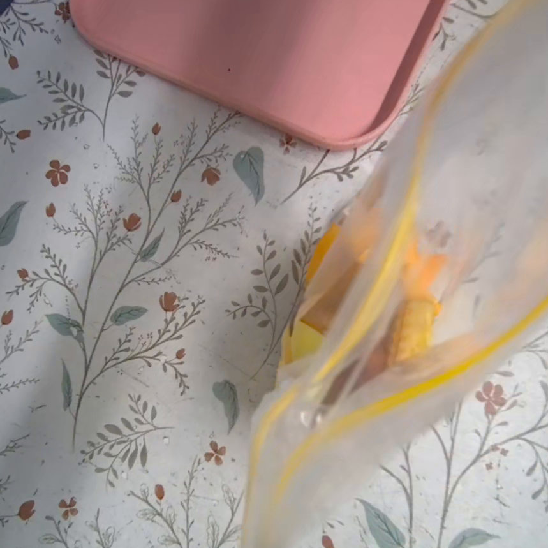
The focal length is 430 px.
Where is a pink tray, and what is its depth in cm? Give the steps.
Position in the image: (298, 36)
Edge pixels: (104, 50), (424, 50)
Apparent size = 424 - 104 = 320 px
Physical size: about 19.4 cm
Distance = focal length * physical size / apparent size = 430 * 19.4 / 320 = 26.1 cm
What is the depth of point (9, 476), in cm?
25.8
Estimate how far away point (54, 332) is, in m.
0.27
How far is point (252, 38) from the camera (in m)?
0.27
